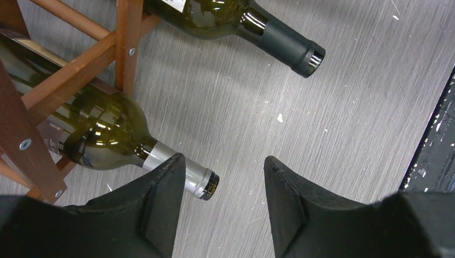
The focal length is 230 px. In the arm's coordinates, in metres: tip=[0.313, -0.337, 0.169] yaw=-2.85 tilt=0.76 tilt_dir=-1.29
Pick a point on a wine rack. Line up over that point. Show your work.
Wine rack: at (26, 110)
Spot straight below the gripper: (224, 131)
Error right in the image ≈ -0.102 m
Error up in the image ≈ 0.030 m
Image right, in the arm's axes = (cos(yaw), sin(yaw)) = (cos(-2.85), sin(-2.85)) = (-0.958, -0.287)
Image up, in the arm's axes = (-sin(yaw), cos(yaw)) = (0.287, -0.958)
Move = error right × image right + error up × image up = -0.102 × (-0.958, -0.287) + 0.030 × (0.287, -0.958) = (0.106, 0.001) m
Goal = tip + move = (0.313, -0.337) + (0.106, 0.001) = (0.419, -0.336) m
Length of the move = √(0.106² + 0.001²) = 0.106 m
Lined up already (within 0.02 m)? 0.106 ≥ 0.02, so no
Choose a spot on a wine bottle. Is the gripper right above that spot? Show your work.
Wine bottle: at (94, 131)
Spot straight below the gripper: (224, 131)
Error right in the image ≈ -0.104 m
Error up in the image ≈ 0.012 m
Image right, in the arm's axes = (cos(yaw), sin(yaw)) = (cos(-2.85), sin(-2.85)) = (-0.958, -0.287)
Image up, in the arm's axes = (-sin(yaw), cos(yaw)) = (0.287, -0.958)
Move = error right × image right + error up × image up = -0.104 × (-0.958, -0.287) + 0.012 × (0.287, -0.958) = (0.103, 0.018) m
Goal = tip + move = (0.313, -0.337) + (0.103, 0.018) = (0.416, -0.319) m
Length of the move = √(0.103² + 0.018²) = 0.105 m
Lined up (within 0.02 m)? 0.105 ≥ 0.02, so no
